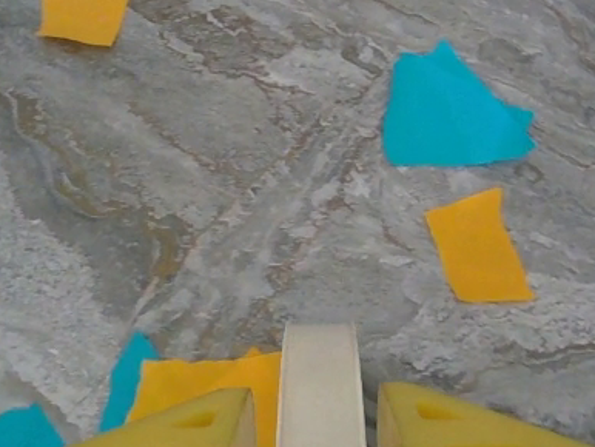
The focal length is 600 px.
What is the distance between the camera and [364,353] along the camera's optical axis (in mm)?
249

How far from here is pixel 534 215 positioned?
11.24 inches

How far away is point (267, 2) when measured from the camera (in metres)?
0.33

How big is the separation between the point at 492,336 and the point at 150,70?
0.21 m

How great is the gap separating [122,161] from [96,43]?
0.07 metres

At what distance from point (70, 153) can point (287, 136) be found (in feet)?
0.33

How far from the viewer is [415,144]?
0.29 m

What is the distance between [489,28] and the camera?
338 mm

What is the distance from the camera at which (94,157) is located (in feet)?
0.91

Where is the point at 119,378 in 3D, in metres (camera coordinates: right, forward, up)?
(-0.068, 0.237, -0.059)

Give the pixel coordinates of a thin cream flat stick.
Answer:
(321, 390)

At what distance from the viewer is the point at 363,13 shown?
334mm

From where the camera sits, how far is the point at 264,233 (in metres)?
0.27

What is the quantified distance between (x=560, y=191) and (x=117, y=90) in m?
0.22

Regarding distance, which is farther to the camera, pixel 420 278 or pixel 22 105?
pixel 22 105

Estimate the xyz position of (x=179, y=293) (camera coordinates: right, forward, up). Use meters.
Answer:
(-0.049, 0.253, -0.029)

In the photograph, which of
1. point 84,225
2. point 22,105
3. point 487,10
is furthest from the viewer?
point 487,10
